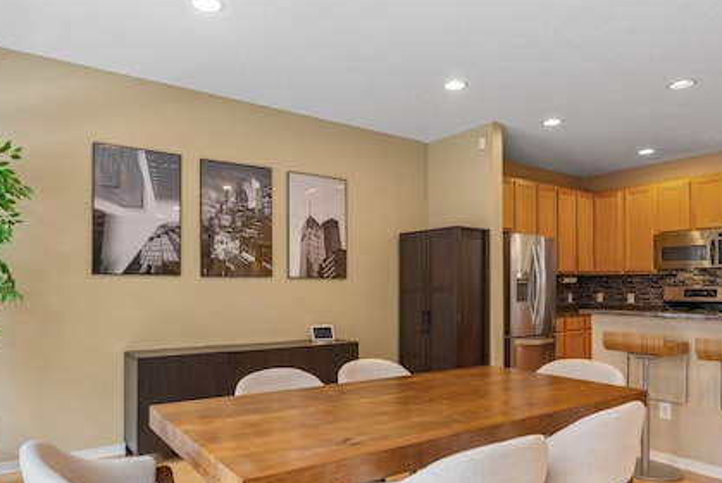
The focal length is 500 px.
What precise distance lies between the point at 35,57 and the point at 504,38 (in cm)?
298

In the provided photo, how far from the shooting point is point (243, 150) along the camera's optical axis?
13.4 ft

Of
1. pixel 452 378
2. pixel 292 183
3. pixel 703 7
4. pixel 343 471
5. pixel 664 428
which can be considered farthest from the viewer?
pixel 292 183

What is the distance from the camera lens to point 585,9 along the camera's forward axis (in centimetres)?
286

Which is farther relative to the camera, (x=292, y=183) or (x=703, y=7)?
(x=292, y=183)

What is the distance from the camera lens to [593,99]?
4133 millimetres

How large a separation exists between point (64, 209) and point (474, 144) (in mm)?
3438

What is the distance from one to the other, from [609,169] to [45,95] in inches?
235

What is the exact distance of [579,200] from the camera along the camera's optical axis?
6084mm

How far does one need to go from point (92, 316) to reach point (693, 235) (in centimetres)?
571

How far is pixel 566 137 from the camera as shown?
5.08 metres

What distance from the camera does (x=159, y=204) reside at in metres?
3.63

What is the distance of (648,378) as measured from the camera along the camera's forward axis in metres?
3.52

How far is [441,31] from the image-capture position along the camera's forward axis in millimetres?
3077

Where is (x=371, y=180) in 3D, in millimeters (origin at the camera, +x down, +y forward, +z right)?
(-560, 4837, 83)

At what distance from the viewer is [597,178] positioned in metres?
6.72

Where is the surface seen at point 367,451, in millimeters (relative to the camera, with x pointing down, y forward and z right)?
(561, 1288, 17)

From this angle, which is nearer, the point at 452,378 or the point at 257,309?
the point at 452,378

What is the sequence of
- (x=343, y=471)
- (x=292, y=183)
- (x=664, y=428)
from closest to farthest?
(x=343, y=471)
(x=664, y=428)
(x=292, y=183)

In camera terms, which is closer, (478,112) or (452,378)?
(452,378)

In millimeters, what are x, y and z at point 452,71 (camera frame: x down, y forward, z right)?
(-1145, 3611, 613)

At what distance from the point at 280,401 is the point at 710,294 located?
5.44 meters

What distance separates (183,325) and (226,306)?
368 millimetres
